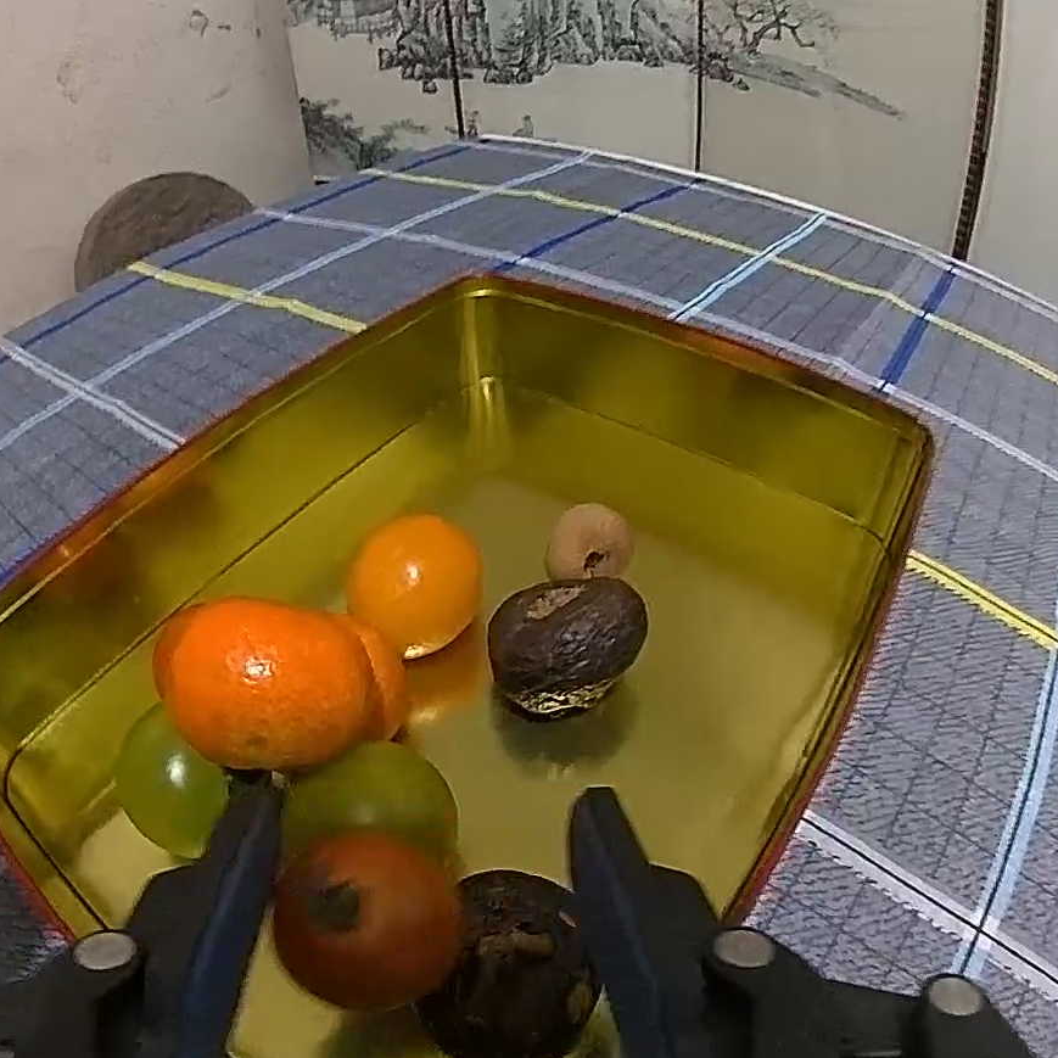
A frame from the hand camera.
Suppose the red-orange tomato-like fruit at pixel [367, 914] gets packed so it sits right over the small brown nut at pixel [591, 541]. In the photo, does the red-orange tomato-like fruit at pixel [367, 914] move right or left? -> right
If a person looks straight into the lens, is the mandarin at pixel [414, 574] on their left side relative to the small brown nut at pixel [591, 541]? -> no
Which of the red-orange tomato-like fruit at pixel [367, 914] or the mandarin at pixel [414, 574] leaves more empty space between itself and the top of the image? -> the red-orange tomato-like fruit
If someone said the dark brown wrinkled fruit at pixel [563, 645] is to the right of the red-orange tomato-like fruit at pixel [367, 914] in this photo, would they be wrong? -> no
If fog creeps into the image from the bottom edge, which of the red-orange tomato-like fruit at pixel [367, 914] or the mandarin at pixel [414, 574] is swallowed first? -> the red-orange tomato-like fruit
